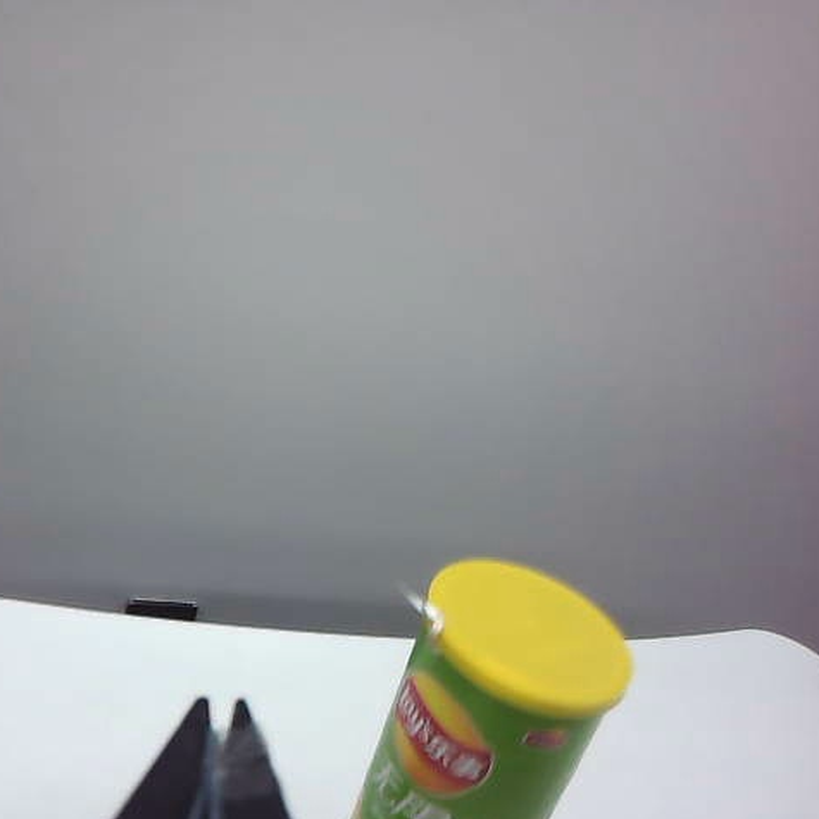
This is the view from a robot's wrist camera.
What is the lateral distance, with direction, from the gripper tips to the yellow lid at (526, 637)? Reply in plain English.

The lateral shift required before the jaws line up with the yellow lid at (526, 637) is 8.7 cm to the right.

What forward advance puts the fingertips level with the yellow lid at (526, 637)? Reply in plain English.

Looking down the gripper's axis, the fingertips are behind the yellow lid at (526, 637) by 13.3 cm.

